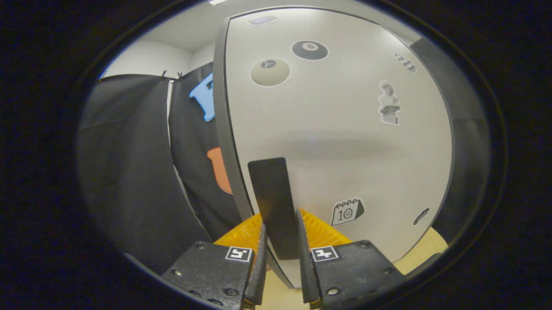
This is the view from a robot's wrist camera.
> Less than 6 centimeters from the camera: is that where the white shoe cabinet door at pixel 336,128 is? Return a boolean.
False
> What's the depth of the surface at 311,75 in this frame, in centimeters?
~11.4 centimeters.
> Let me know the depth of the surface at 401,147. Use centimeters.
~11.1 centimeters.
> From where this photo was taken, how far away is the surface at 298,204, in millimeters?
~136 millimeters.
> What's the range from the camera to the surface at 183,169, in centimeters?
~72.6 centimeters.
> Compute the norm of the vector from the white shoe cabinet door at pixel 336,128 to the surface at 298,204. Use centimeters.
~9.2 centimeters.
